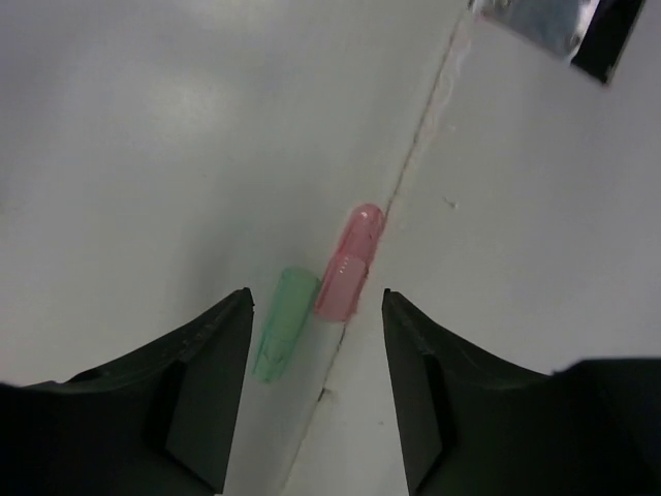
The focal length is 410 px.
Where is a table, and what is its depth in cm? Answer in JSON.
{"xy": [156, 155], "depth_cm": 23.5}
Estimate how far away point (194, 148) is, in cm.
23.9
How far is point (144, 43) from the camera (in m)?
0.220
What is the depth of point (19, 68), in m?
0.209
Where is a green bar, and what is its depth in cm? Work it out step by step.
Pixel: (285, 321)
Endpoints: (264, 382), (304, 269)
Size in the image = √((304 − 264)² + (382 − 269)²) = 120 px
Actual size ≈ 8.7 cm
Distance = focal length × actual size / size in the image = 410 × 8.7 / 120 = 29.7 cm
